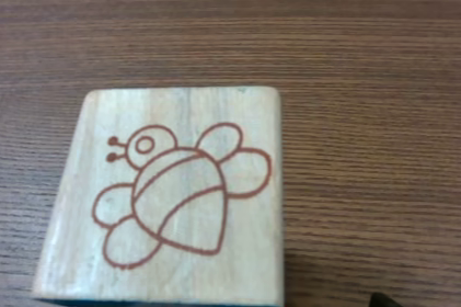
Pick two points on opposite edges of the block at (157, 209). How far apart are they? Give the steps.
Actual size ≈ 3.1 cm
Opposite edges: (54, 209), (280, 209)
Size in the image = 280 - 54 = 226 px
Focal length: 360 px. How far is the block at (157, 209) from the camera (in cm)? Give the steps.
Depth = focal length * actual size / size in the image = 360 * 3.1 / 226 = 4.9 cm
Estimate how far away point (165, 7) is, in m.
0.196
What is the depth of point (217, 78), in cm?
17.1
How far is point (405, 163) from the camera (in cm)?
14.4
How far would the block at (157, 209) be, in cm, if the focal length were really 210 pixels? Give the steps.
Depth = focal length * actual size / size in the image = 210 * 3.1 / 226 = 2.9 cm
